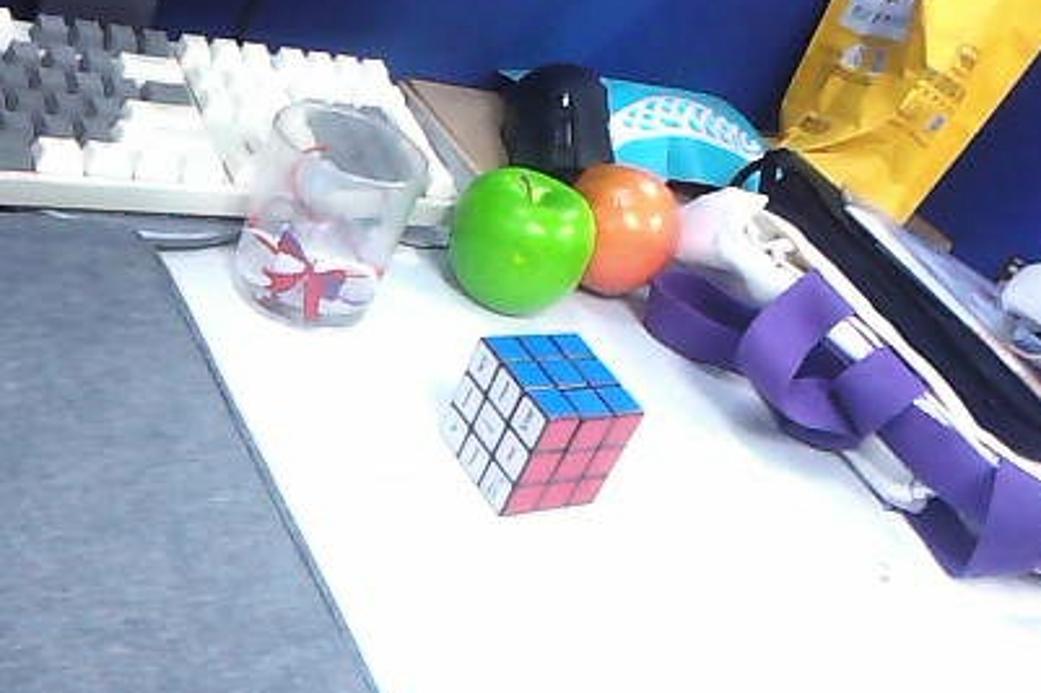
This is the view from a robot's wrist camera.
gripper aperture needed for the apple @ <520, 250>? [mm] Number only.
75
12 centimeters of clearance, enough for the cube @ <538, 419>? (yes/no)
yes
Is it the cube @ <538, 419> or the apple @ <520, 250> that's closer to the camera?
cube
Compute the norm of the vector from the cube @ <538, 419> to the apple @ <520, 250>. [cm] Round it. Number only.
16
